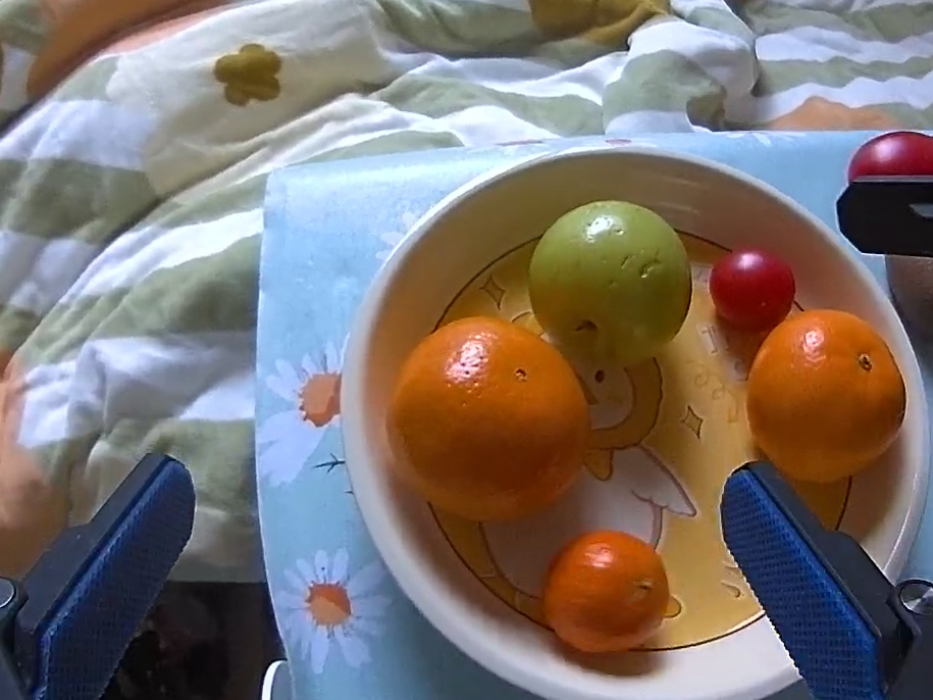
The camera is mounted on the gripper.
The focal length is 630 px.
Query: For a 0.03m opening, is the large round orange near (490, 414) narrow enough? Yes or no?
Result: No.
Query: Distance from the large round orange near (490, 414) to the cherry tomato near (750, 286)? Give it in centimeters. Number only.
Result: 11.5
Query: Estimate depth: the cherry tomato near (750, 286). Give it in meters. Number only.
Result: 0.209
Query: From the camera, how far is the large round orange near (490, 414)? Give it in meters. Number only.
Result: 0.156
